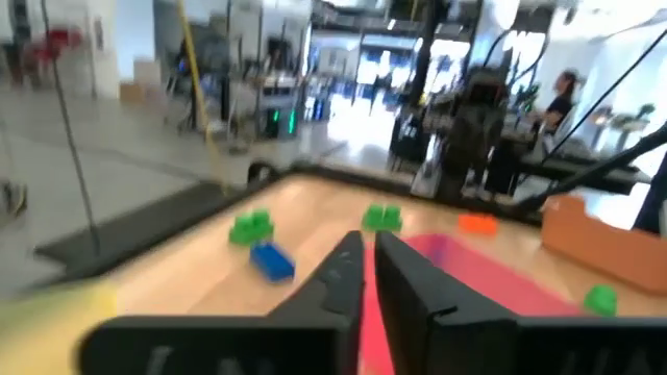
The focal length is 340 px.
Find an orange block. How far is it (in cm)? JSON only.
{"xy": [480, 224], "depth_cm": 62.3}
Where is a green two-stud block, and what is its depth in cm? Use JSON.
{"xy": [383, 219], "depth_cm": 57.8}
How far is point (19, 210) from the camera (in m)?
2.31
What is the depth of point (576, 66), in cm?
276.4
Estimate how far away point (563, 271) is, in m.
0.52
